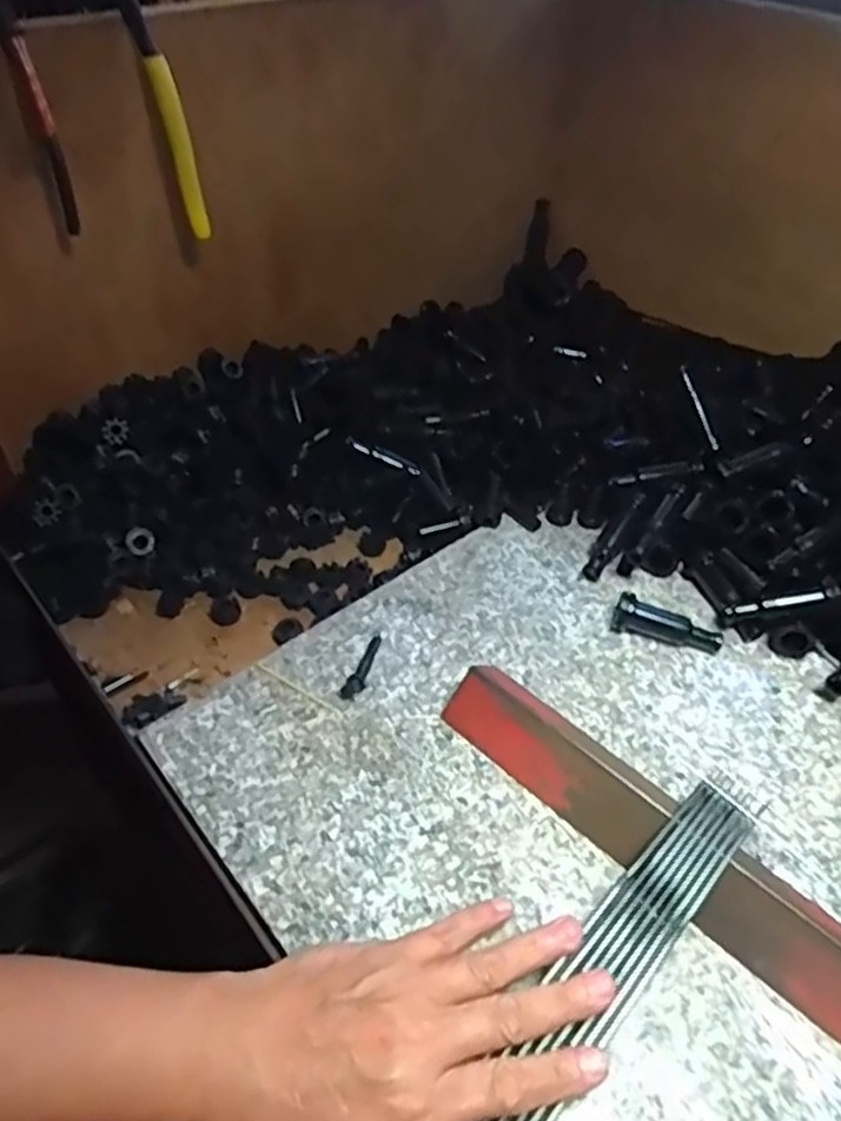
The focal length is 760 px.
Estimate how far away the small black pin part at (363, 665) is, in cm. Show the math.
Edges: (381, 637), (342, 700)
True size ≈ 4.4 cm
Size in pixels = sqrt((381 - 342)^2 + (700 - 637)^2) = 74 px
Distance = focal length * true size / size in pixels = 760 * 4.4 / 74 = 45.2 cm
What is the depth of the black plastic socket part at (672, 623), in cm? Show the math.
Edges: (613, 611), (723, 636)
True size ≈ 7.0 cm
Size in pixels = sqrt((723 - 613)^2 + (636 - 611)^2) = 113 px
Distance = focal length * true size / size in pixels = 760 * 7.0 / 113 = 47.1 cm
